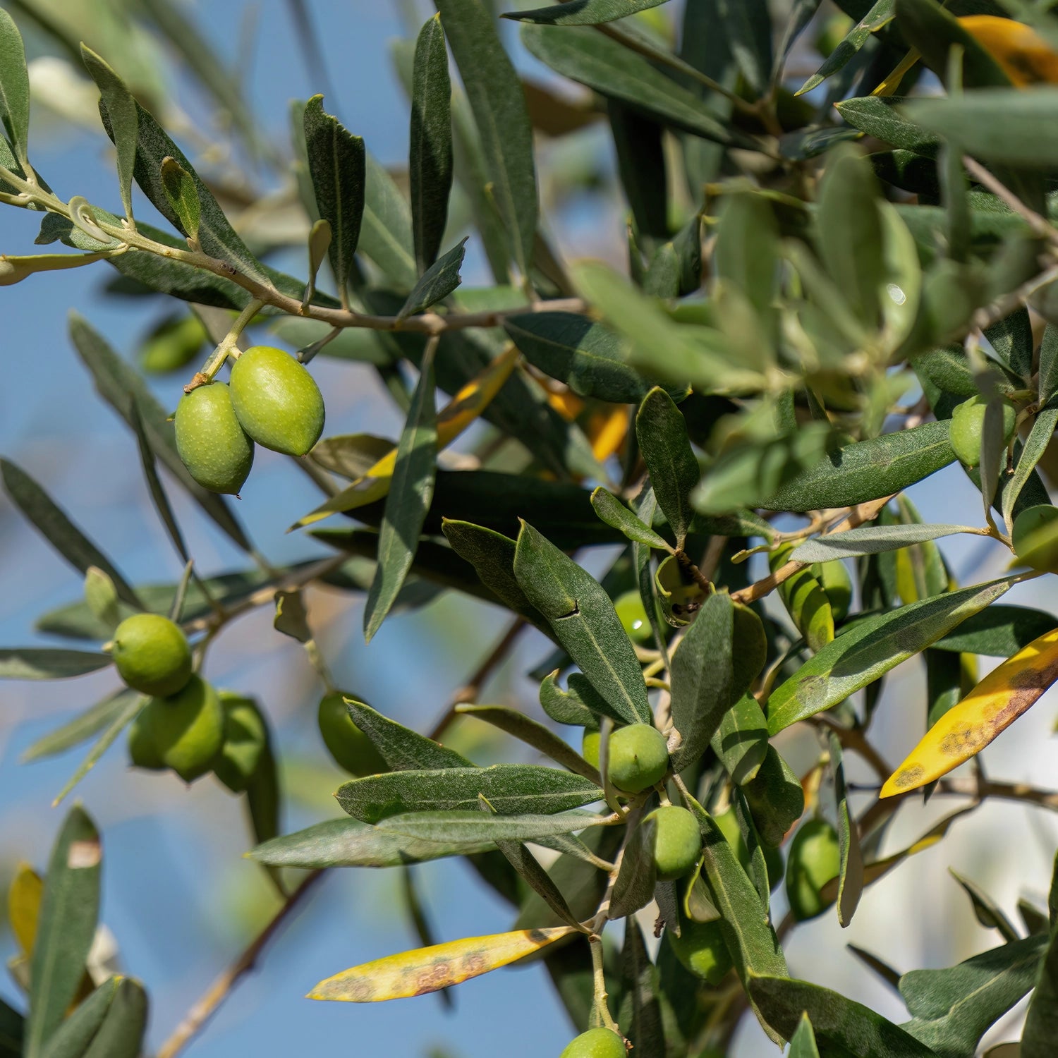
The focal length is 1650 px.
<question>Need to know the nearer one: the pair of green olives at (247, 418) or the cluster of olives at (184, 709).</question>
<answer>pair of green olives</answer>
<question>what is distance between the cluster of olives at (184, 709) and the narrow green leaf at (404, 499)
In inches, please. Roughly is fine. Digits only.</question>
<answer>3</answer>
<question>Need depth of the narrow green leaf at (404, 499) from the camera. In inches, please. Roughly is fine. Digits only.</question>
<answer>13</answer>
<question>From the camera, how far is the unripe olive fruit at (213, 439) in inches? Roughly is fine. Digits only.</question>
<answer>11</answer>
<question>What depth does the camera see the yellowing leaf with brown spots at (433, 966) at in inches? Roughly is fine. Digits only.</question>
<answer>11</answer>
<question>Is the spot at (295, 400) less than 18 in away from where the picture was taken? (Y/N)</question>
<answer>Y.</answer>
